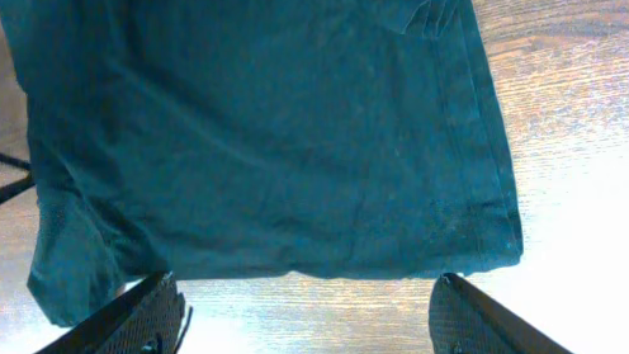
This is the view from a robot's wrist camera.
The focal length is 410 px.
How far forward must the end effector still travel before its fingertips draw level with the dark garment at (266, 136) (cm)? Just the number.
25.3

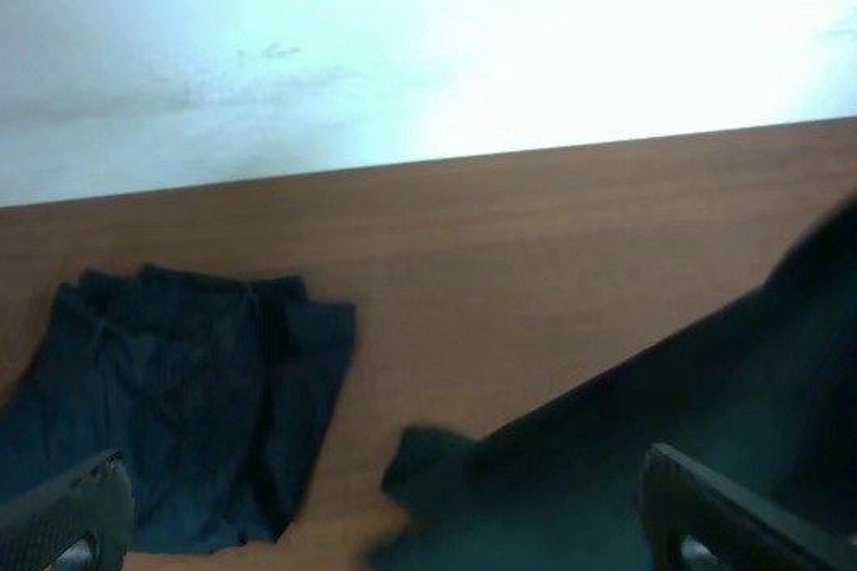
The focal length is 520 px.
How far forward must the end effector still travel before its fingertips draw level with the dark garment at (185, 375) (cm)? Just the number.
32.4

